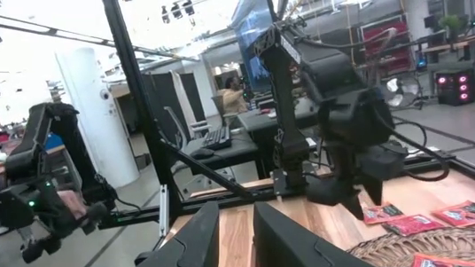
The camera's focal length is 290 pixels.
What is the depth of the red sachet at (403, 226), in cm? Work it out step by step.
Real size: about 8.3 cm
Endpoints: (387, 230), (433, 220)
Apparent size = sqrt((433 - 387)^2 + (230 - 220)^2) = 47 px
Distance from the camera = focal length * real size / apparent size = 290 * 8.3 / 47 = 51.2 cm
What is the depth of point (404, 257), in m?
0.452
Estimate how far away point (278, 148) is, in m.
0.760
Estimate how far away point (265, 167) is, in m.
1.194
